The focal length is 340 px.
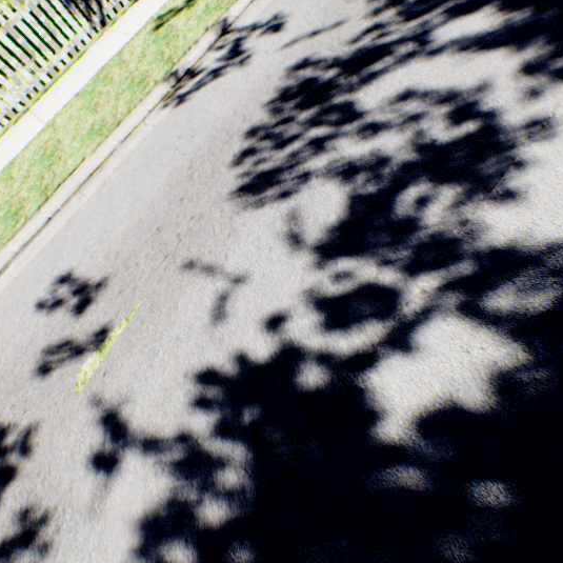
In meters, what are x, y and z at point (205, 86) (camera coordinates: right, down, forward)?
(-1.04, -2.66, 4.39)

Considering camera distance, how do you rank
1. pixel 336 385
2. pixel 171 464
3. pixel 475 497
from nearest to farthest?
pixel 475 497, pixel 336 385, pixel 171 464

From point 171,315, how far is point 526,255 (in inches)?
108

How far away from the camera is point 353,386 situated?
2285 millimetres

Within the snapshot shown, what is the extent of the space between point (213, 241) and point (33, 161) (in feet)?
13.4

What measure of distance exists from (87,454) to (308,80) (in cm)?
424

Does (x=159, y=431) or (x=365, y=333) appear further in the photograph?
(x=159, y=431)

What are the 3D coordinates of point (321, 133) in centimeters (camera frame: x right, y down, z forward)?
(39, -148, 329)

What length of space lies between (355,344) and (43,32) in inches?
313

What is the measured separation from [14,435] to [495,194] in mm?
4584

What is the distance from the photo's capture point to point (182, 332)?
2.93m

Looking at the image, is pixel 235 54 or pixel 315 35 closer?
pixel 315 35

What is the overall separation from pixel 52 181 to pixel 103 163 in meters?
0.83

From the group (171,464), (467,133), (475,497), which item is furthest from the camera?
(467,133)

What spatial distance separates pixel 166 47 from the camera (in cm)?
502

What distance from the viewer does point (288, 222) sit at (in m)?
2.99

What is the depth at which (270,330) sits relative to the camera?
2.64 metres

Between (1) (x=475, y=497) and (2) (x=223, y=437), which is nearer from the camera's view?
(1) (x=475, y=497)

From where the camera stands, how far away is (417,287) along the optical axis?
239 cm

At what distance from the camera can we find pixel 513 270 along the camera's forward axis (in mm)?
2231

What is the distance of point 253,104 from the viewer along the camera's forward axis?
3861 millimetres

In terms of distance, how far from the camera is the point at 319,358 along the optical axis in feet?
7.98

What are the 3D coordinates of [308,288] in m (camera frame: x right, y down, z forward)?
(0.21, 0.05, 2.67)
